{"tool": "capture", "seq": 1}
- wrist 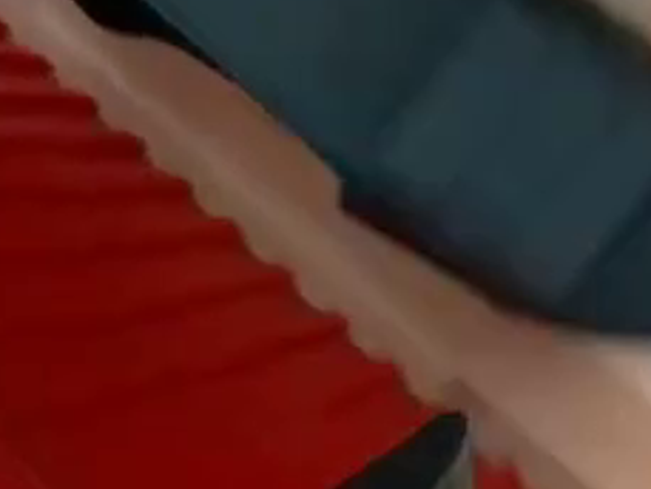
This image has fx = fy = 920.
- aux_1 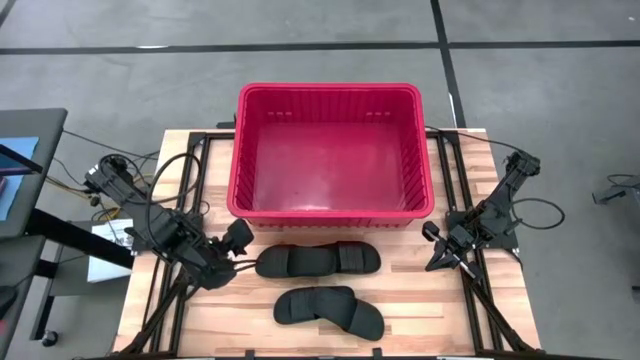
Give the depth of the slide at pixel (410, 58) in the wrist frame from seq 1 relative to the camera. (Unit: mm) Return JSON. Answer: {"result_mm": 284}
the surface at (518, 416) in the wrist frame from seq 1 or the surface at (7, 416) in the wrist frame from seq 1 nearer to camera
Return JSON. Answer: {"result": "surface at (7, 416) in the wrist frame from seq 1"}
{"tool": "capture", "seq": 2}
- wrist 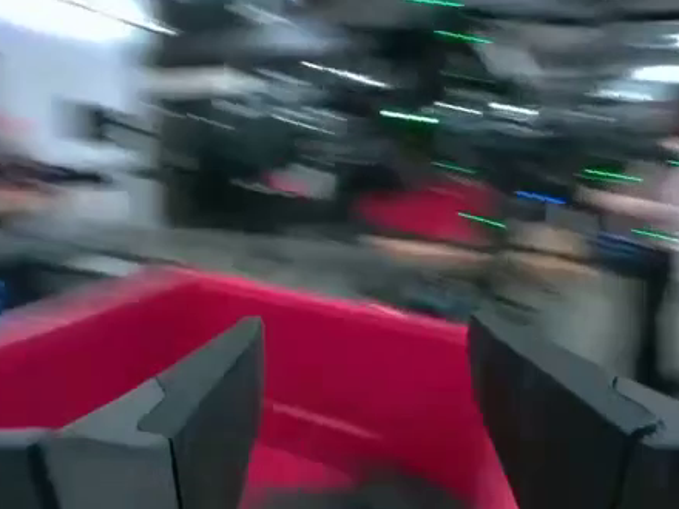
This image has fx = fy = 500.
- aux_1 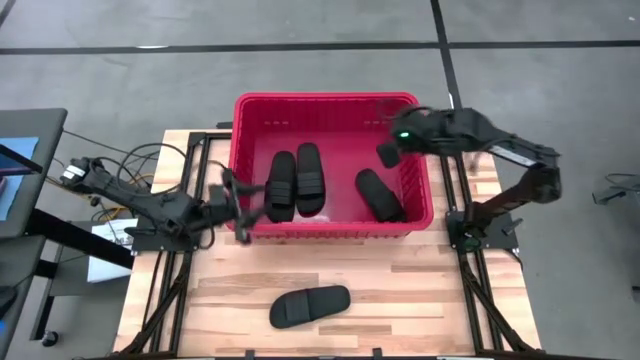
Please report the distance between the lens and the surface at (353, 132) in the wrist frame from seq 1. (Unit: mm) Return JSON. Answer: {"result_mm": 292}
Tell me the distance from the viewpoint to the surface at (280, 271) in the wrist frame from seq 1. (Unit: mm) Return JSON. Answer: {"result_mm": 406}
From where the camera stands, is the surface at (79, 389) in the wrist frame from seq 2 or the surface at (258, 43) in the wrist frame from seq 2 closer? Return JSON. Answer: {"result": "surface at (79, 389) in the wrist frame from seq 2"}
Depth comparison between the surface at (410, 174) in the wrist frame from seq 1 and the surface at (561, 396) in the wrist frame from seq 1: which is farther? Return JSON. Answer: {"result": "surface at (561, 396) in the wrist frame from seq 1"}
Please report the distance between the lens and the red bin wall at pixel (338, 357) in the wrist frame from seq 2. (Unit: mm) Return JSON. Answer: {"result_mm": 562}
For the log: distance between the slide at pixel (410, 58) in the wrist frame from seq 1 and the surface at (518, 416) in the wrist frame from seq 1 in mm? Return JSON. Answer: {"result_mm": 154}
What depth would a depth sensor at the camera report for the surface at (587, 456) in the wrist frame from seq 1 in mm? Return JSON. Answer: {"result_mm": 344}
